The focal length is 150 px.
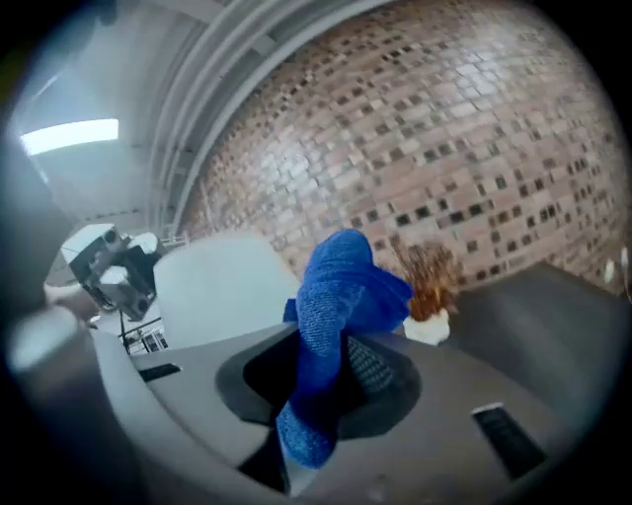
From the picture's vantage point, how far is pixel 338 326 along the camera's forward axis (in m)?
0.090

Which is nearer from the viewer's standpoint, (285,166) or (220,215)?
(285,166)

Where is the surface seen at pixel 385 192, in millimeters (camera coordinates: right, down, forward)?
(257, -213, 515)

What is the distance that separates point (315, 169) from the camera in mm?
639

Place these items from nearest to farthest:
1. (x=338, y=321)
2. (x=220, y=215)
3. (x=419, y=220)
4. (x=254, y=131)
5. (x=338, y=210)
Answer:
(x=338, y=321)
(x=419, y=220)
(x=338, y=210)
(x=254, y=131)
(x=220, y=215)

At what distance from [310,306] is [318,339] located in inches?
0.89

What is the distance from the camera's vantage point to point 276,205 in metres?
0.795

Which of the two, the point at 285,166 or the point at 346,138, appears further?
the point at 285,166

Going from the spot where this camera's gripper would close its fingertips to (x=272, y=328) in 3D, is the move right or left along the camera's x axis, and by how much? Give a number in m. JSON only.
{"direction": "left", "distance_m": 0.024}

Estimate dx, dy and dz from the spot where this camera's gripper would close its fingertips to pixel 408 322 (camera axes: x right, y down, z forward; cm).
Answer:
(21.8, 11.9, 18.8)

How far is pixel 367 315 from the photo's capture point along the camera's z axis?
0.333ft

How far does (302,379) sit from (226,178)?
135.6 centimetres

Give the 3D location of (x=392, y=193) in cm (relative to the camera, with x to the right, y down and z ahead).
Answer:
(28.0, -20.6, 50.4)

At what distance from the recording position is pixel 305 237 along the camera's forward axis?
0.738 m

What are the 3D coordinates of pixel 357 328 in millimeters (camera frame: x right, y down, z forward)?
(29, 57, 96)

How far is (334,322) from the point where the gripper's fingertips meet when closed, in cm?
2.4

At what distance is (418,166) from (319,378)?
635mm

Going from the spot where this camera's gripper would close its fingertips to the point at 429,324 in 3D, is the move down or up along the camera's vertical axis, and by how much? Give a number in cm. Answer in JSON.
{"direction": "down", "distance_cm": 11.0}

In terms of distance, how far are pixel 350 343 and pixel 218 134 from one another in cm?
174.3

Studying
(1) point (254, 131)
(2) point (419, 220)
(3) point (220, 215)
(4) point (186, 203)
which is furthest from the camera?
(4) point (186, 203)

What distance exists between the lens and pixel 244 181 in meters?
0.910

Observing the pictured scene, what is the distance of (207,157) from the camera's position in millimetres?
1161

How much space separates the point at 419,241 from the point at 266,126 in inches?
40.85

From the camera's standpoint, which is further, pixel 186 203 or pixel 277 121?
pixel 186 203

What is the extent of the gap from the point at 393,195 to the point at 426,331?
17.97 inches

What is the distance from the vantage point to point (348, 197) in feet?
1.947

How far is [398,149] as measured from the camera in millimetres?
453
